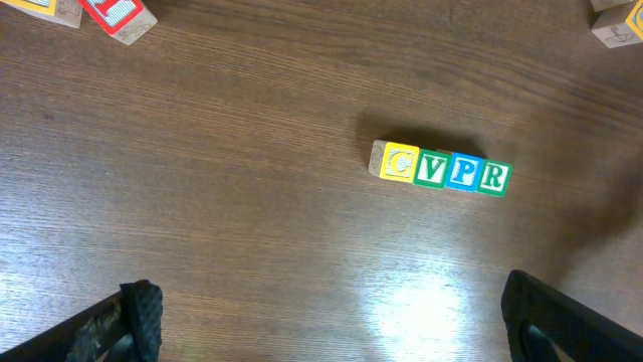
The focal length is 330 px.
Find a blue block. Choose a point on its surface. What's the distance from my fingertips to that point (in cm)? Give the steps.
Where the fingertips would meet: at (318, 297), depth ~ 9.5 cm
Blue block: at (467, 165), depth ~ 27.6 cm
Forward = object depth - fingertip depth = 27.6 - 9.5 = 18.1 cm
Right of the fingertips ~ 12.5 cm
Down from the fingertips ~ -4.7 cm
Total distance = sqrt(forward**2 + right**2 + down**2) = sqrt(18.1**2 + 12.5**2 + (-4.7)**2) = 22.5 cm
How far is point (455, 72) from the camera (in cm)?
29.2
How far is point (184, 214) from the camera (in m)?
0.270
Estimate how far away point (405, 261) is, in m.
0.317
